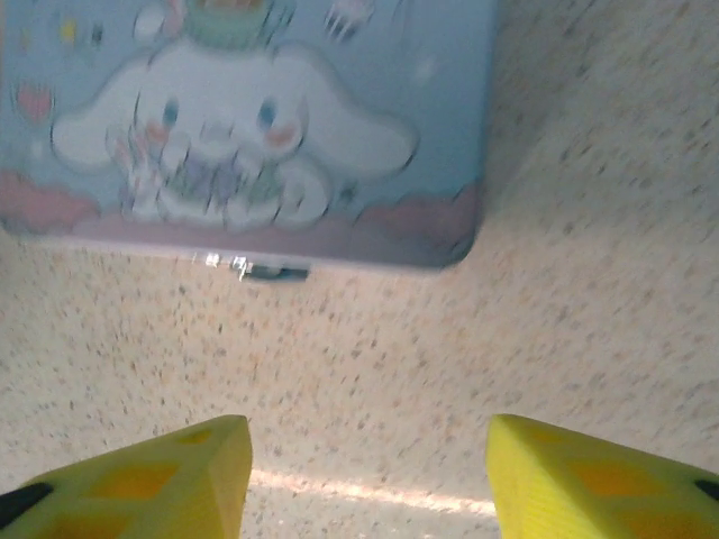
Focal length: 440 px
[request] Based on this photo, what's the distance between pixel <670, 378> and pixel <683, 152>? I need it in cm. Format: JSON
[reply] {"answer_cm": 9.4}
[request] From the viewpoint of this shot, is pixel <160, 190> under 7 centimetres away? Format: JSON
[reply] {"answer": false}
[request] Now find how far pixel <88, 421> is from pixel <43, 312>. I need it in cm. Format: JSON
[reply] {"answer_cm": 6.8}
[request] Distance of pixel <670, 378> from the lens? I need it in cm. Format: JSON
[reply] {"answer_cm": 18.1}
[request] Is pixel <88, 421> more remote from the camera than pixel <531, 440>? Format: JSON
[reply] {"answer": true}
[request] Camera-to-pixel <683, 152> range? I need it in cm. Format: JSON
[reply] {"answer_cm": 17.9}
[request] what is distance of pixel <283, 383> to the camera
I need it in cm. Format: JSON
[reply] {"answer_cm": 21.8}
